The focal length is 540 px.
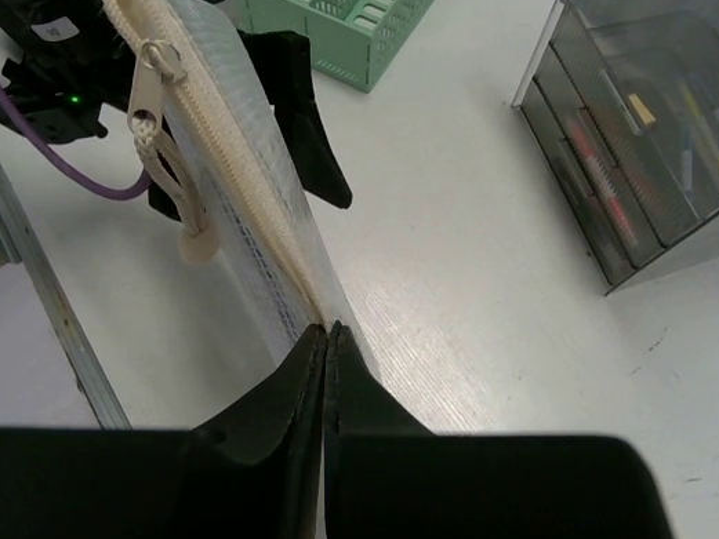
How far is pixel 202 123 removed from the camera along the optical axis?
0.13 m

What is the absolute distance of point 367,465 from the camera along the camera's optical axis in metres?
0.03

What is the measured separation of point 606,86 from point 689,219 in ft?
0.46

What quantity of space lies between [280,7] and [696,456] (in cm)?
62.0

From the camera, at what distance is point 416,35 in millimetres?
685

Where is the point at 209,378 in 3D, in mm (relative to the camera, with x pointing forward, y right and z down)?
(517, -145, 105)

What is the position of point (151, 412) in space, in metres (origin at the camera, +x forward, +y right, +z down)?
(0.503, -0.196, 0.135)

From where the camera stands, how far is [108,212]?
58.3cm

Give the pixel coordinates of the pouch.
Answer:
(236,201)

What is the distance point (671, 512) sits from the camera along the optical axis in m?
0.48

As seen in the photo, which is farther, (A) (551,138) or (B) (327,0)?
(B) (327,0)

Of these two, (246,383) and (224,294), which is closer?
(246,383)

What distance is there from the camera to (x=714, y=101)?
376 mm

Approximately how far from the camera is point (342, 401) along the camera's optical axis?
9.1cm

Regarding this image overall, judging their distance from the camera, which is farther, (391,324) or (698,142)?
(391,324)

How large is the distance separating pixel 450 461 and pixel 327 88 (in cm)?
66.0

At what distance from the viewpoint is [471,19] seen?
0.70 meters

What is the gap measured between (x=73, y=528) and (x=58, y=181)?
2.166 ft
